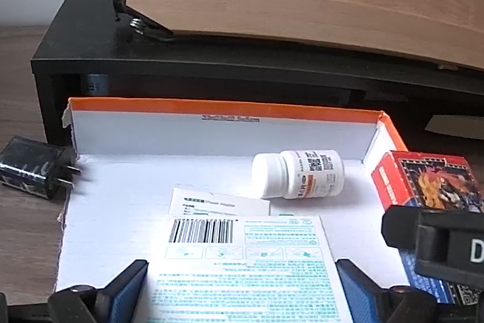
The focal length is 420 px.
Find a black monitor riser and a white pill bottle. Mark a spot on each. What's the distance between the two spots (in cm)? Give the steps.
Black monitor riser: pixel (301, 70), depth ≈ 26.5 cm
White pill bottle: pixel (298, 173), depth ≈ 26.0 cm
Difference across the image ≈ 6.8 cm
Depth difference = 26.5 - 26.0 = 0.5 cm
Distance = √(difference across the image² + depth difference²) = √(6.8² + 0.5²) = 6.8 cm
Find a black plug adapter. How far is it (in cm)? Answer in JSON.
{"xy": [33, 168], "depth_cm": 24.3}
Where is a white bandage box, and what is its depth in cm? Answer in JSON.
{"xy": [245, 294], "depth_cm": 12.7}
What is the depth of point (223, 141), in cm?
29.0
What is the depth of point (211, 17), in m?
0.261
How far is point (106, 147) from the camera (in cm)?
28.0
